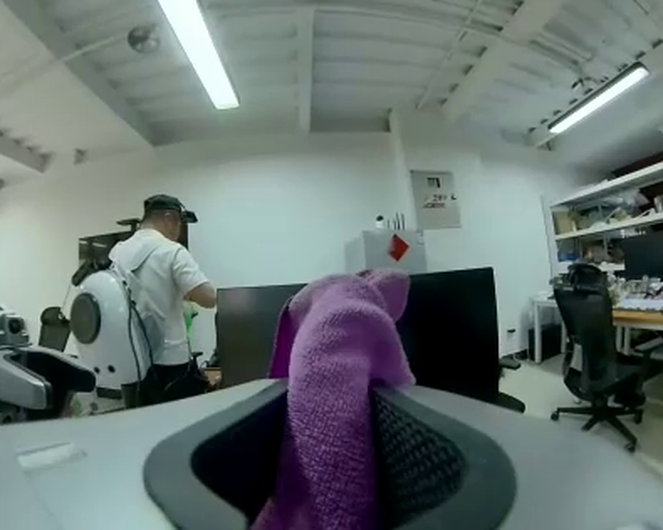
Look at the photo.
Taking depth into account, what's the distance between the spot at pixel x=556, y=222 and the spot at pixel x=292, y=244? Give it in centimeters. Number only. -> 285.7
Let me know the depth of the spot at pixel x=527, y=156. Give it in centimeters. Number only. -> 239.6
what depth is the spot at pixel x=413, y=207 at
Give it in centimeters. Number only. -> 206.7
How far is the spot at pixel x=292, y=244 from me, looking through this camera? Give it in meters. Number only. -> 2.133
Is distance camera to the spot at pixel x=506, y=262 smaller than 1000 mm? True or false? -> False
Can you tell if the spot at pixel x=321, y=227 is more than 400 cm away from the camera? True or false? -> False
